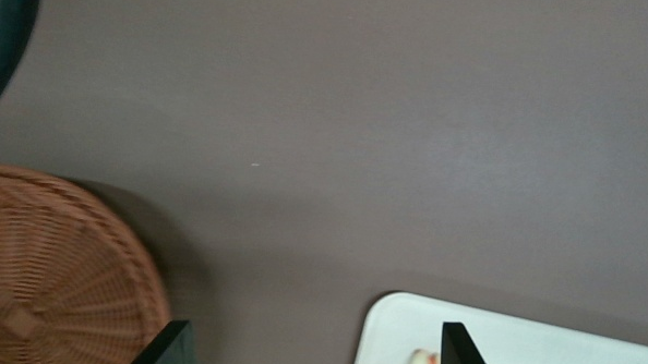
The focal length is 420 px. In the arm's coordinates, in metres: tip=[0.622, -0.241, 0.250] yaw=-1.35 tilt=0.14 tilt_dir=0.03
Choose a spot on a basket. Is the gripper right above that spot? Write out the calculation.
Basket: pixel (67, 286)
Where the gripper would land: (331, 238)
Error right in the picture ≈ -0.244 m
Error up in the picture ≈ -0.040 m
Picture right, in the arm's axes = (cos(yaw), sin(yaw)) = (cos(-1.35), sin(-1.35)) = (0.219, -0.976)
Picture up, in the arm's axes = (-sin(yaw), cos(yaw)) = (0.976, 0.219)
Move = error right · picture right + error up · picture up = -0.244 · (0.219, -0.976) + (-0.040) · (0.976, 0.219) = (-0.092, 0.229) m
Goal = tip + move = (0.622, -0.241) + (-0.092, 0.229) = (0.530, -0.012) m
Length of the move = √((-0.092)² + 0.229²) = 0.247 m
Lined up (within 0.02 m)? 0.247 ≥ 0.02, so no
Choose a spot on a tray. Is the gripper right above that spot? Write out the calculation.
Tray: pixel (525, 349)
Where the gripper would land: (331, 238)
Error right in the picture ≈ 0.193 m
Error up in the picture ≈ -0.114 m
Picture right, in the arm's axes = (cos(yaw), sin(yaw)) = (cos(-1.35), sin(-1.35)) = (0.219, -0.976)
Picture up, in the arm's axes = (-sin(yaw), cos(yaw)) = (0.976, 0.219)
Move = error right · picture right + error up · picture up = 0.193 · (0.219, -0.976) + (-0.114) · (0.976, 0.219) = (-0.069, -0.213) m
Goal = tip + move = (0.622, -0.241) + (-0.069, -0.213) = (0.553, -0.454) m
Length of the move = √((-0.069)² + (-0.213)²) = 0.224 m
Lined up (within 0.02 m)? 0.224 ≥ 0.02, so no
